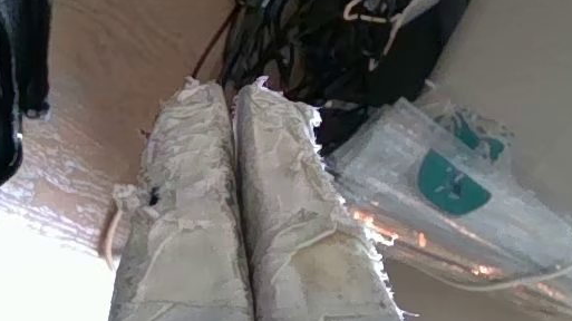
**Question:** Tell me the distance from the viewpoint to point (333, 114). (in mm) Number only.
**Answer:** 1021

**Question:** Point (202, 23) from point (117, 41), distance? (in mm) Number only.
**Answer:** 133

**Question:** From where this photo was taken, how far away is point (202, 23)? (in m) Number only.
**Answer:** 0.729

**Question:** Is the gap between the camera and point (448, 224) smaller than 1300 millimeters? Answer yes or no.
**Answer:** Yes.

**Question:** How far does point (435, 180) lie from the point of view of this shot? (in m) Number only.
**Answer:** 0.810

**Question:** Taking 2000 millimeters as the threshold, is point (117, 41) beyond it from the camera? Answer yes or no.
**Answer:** No.

